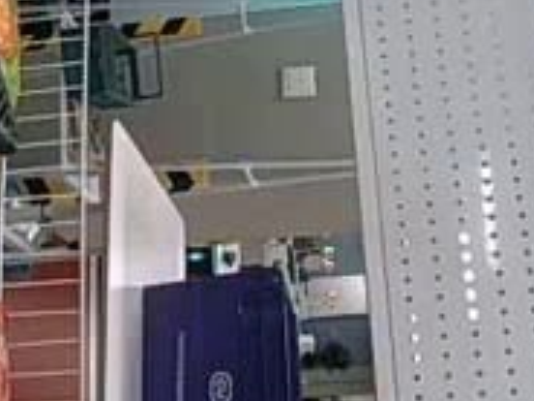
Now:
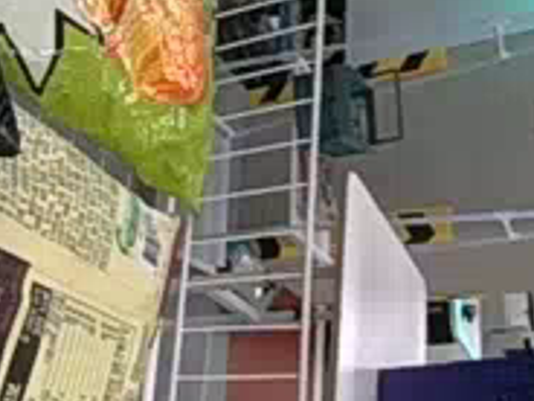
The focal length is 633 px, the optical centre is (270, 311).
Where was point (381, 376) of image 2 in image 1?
[145, 291]
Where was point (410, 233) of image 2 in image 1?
[172, 181]
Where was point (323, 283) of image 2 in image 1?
[95, 219]
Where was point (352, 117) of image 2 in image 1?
[117, 73]
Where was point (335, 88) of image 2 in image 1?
[100, 44]
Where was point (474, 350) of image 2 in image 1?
hidden
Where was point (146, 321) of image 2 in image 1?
out of view
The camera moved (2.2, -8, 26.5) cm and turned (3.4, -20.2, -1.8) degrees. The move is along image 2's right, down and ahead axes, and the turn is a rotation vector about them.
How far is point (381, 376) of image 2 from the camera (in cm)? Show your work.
Match in image 1: (145, 291)
Lens distortion: small
With the camera's turn undone = (145, 291) rotated by (-3.4, 20.2, 1.8) degrees = (371, 329)
Shift in y = 329 − 376 = -47 px
Pixels from centre = 329 − 311 = 18 px
Depth = (focal length × move down − pixels from centre × move ahead) / shift = (633 × (-8) − 18 × 26.5) / (-47) = (-5064 − 477) / (-47) = -5541 / (-47) = 117.9 cm
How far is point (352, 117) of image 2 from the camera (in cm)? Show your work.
Match in image 1: (117, 73)
Lens distortion: small
With the camera's turn undone = (117, 73) rotated by (-3.4, 20.2, 1.8) degrees = (351, 118)
Shift in x = 351 − 352 = -1 px, too small to triangulate
Depth by eye ≈ 183.9 cm
